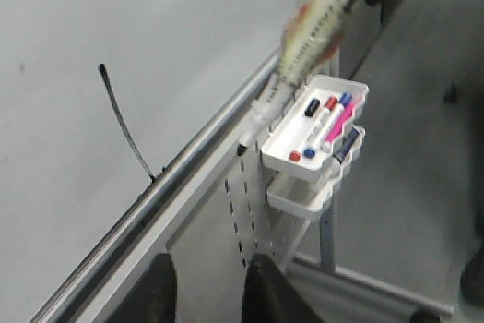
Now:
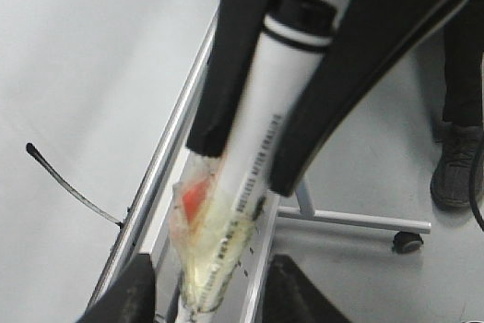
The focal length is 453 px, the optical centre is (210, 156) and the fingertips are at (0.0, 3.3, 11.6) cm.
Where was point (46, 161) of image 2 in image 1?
[111, 87]
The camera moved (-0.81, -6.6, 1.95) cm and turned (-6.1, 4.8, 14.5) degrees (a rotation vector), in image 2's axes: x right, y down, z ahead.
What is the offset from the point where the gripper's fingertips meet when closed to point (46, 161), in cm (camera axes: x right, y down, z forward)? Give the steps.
In image 1: (111, 87)
Lens distortion: small
With the camera's turn undone = (111, 87) rotated by (6.1, -4.8, -14.5) degrees = (47, 68)
Shift in y = 68 - 161 = -93 px
Pixels from centre = 68 - 156 = -88 px
Depth = (focal length × move down - pixels from centre × move ahead) / shift = (453 × (-6.6) - (-88) × 1.95) / (-93) = (-2989.8 - (-171.6)) / (-93) = -2818.2 / (-93) = 30.3 cm
Right of the camera = (x - centre x) × depth / focal length = (46 - 210) × 30.3 / 453 = -11.0 cm
Down from the camera = (y - centre y) × depth / focal length = (161 - 156) × 30.3 / 453 = 0.3 cm
From the fingertips = (right, down, depth) - fingertips = (-11.0, 0.3, 30.3) - (0.0, 3.3, 11.6) = (-11.0, -3.0, 18.7) cm
If I closed now, would that point be between the fingertips? no
